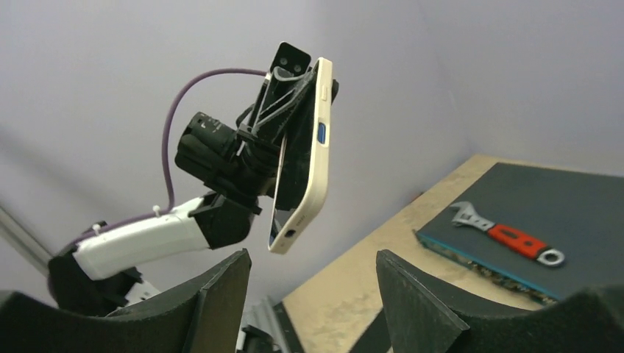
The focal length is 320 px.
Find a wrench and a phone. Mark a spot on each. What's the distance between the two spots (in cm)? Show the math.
Wrench: at (525, 244), depth ~ 53.5 cm
Phone: at (299, 195), depth ~ 17.7 cm
Gap in the image plane ~ 37.5 cm
Depth gap = 53.5 - 17.7 = 35.8 cm
Straight-line distance = sqrt(gap in the image plane**2 + depth gap**2) = sqrt(37.5**2 + 35.8**2) = 51.8 cm
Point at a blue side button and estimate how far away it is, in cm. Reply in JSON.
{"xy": [321, 125], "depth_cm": 19.8}
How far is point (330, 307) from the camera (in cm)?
72.4
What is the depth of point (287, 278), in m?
0.864
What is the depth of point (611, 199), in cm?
53.8
